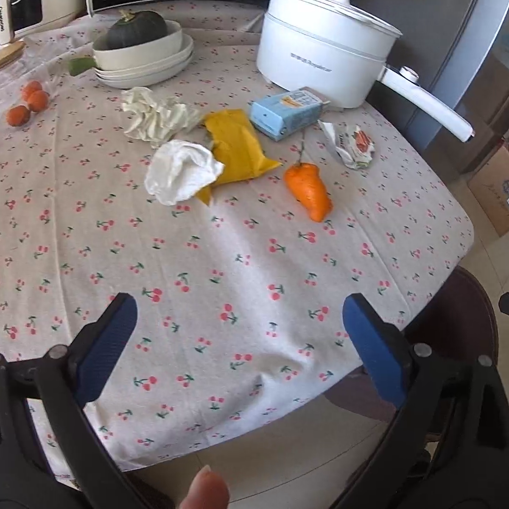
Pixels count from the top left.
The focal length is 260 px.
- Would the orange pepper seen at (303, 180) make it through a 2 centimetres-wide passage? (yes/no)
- No
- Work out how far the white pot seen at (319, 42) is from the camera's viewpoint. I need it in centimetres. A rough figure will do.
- 29 centimetres from the camera.
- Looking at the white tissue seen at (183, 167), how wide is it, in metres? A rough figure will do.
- Roughly 0.06 metres.
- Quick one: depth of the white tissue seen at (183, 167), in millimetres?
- 242 millimetres or so.
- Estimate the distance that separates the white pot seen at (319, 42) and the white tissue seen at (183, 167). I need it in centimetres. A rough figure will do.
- Approximately 26 centimetres.
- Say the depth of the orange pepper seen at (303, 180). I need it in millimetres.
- 248 millimetres.
